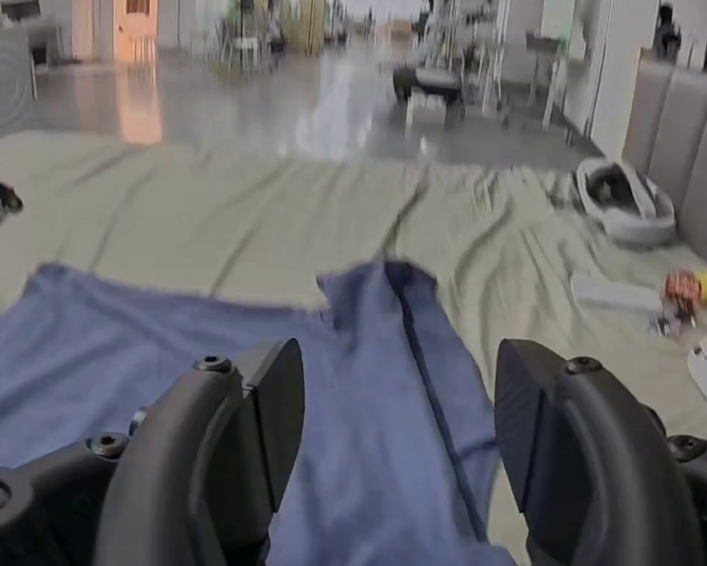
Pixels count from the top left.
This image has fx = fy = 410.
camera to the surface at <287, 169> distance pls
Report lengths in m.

0.953

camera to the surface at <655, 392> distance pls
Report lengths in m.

0.414

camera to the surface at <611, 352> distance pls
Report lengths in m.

0.477

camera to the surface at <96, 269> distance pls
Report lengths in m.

0.570

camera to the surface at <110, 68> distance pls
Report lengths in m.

5.215

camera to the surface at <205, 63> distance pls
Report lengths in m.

5.487

